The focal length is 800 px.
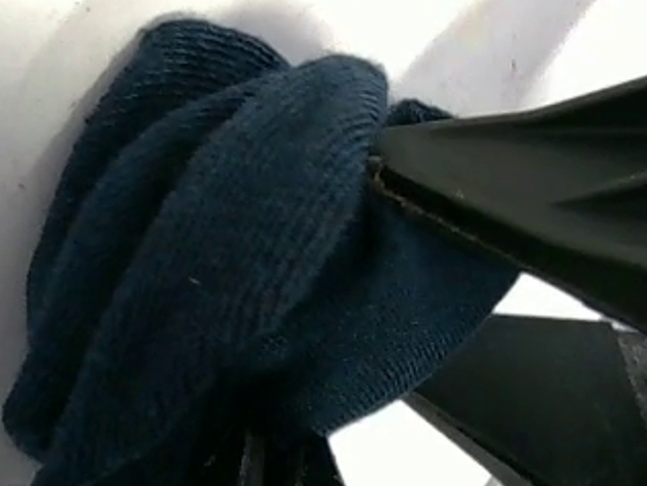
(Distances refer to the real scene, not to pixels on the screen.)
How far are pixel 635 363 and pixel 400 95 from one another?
7.6cm

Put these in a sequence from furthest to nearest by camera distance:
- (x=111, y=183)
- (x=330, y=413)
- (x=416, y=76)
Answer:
1. (x=416, y=76)
2. (x=330, y=413)
3. (x=111, y=183)

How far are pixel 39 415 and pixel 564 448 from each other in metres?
0.10

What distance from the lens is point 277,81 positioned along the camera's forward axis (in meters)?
0.12

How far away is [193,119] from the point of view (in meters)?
0.11

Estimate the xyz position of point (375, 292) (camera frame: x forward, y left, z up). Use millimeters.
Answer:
(131, -8, -8)

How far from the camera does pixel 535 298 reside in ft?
0.87

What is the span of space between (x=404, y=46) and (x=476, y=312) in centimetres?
5.3

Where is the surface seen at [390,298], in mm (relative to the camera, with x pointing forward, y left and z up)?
(132, -11, -9)

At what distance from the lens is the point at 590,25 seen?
0.22 meters

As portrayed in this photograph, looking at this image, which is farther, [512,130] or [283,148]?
[512,130]

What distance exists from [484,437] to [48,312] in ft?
0.29

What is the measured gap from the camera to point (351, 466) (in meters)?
0.21

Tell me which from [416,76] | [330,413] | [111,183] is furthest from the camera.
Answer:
[416,76]

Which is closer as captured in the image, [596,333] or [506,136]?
[506,136]

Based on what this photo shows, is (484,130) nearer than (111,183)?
No

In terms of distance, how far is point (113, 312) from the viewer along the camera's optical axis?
0.349 ft

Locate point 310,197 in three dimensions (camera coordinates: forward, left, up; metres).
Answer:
(0.112, 0.002, 0.006)

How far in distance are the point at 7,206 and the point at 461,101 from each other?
0.11 meters

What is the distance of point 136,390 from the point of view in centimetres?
10.9

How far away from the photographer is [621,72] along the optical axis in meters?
0.25

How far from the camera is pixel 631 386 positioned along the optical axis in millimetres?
167
